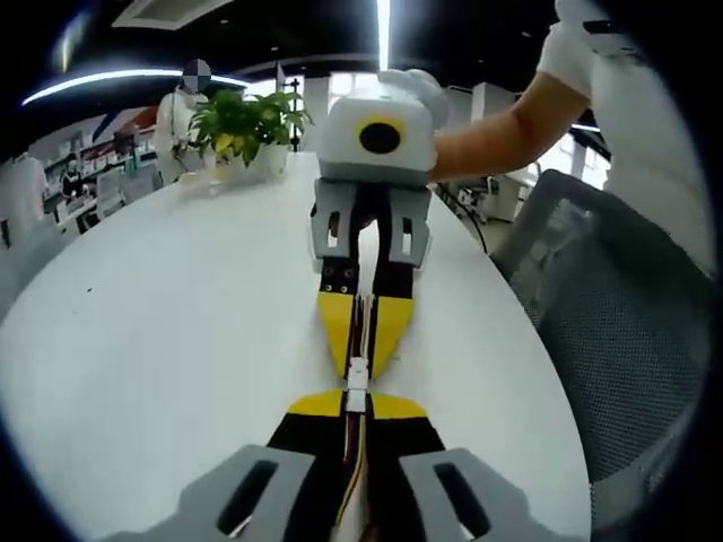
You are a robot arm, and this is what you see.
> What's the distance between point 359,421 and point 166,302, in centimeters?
Just about 22.7 centimeters.
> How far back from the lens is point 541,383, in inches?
Maybe 5.5 inches.
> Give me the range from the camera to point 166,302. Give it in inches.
The depth is 7.6 inches.
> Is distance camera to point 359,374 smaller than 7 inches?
Yes
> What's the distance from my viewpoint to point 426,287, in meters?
Depth: 0.243 meters.
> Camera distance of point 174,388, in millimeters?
Approximately 121 millimeters.
